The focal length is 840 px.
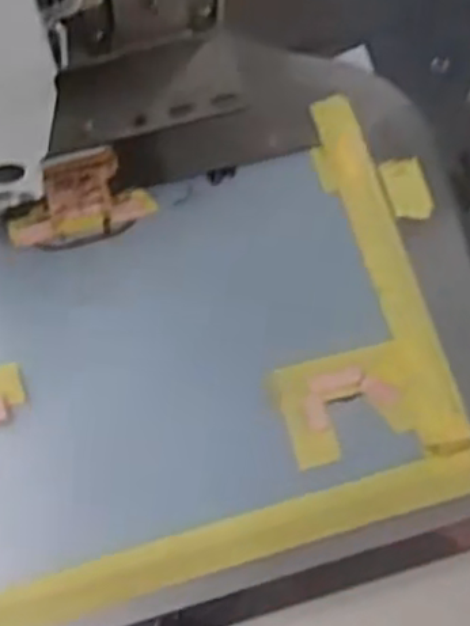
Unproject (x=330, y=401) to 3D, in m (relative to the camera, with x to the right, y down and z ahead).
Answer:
(0.053, 0.049, 0.468)

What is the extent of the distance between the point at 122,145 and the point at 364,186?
5.79 inches

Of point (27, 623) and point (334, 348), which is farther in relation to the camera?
point (334, 348)

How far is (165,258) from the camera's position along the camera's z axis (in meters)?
0.497

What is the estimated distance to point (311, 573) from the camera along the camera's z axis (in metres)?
0.443

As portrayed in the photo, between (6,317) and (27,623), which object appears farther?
(6,317)

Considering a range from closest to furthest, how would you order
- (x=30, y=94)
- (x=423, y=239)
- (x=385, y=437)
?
1. (x=30, y=94)
2. (x=385, y=437)
3. (x=423, y=239)

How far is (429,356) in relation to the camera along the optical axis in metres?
0.480

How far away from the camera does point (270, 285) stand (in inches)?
19.56

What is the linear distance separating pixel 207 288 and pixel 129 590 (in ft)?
0.576

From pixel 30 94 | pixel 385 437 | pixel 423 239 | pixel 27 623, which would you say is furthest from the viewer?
pixel 423 239

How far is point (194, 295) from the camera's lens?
0.490 meters

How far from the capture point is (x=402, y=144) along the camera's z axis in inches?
20.91

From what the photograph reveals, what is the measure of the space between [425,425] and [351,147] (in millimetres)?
179

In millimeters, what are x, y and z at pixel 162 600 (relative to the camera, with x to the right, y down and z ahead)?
(-38, 149, 425)

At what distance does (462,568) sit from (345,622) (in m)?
0.071

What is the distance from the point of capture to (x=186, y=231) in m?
0.505

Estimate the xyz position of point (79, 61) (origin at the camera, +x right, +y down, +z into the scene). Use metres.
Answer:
(-0.090, -0.145, 0.499)

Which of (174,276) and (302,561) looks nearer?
(302,561)

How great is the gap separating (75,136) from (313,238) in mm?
149

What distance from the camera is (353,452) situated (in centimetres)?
46.0

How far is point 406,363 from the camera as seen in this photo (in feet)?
1.566

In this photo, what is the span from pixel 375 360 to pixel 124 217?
0.554 ft
